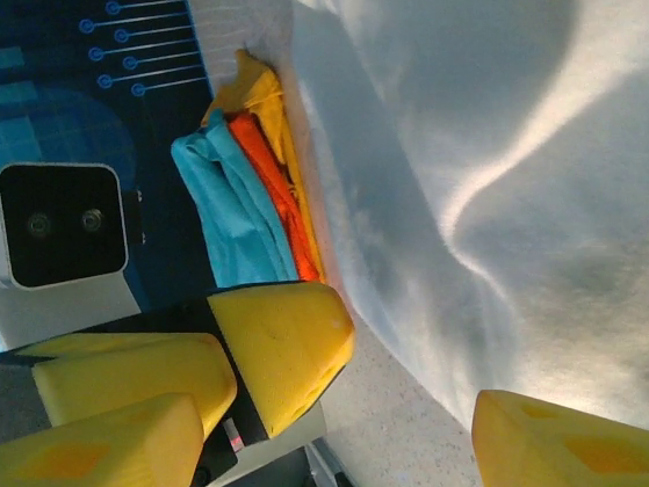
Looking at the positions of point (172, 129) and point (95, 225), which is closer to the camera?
point (95, 225)

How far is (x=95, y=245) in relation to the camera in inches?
6.68

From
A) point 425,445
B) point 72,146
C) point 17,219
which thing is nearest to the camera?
point 17,219

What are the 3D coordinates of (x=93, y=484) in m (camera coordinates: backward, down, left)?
(-0.059, 0.032, 0.030)

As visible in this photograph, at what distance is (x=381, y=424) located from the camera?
0.37m

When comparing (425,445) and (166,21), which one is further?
(166,21)

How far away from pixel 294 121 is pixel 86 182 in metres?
0.20

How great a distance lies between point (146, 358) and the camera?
0.10 meters

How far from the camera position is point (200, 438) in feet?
0.32

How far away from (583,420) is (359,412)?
36.4 cm

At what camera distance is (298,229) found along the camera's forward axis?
369mm

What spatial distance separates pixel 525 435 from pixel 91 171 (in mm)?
164

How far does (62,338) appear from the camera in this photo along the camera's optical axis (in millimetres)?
128

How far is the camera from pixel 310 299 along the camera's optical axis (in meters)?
0.15

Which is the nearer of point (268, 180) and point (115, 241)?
point (115, 241)

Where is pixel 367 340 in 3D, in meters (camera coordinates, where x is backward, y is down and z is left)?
(-0.339, 0.072, -0.032)

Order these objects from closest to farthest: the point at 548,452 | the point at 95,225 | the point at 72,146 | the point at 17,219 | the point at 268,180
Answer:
the point at 548,452 < the point at 17,219 < the point at 95,225 < the point at 268,180 < the point at 72,146

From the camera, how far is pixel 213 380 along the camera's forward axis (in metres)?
0.10

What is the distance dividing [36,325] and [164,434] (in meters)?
0.11

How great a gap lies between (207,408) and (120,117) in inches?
24.75

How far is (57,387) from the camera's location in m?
0.09

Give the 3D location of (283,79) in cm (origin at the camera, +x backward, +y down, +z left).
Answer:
(-33.8, -12.2, 3.0)

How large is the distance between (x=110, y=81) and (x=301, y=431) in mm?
531
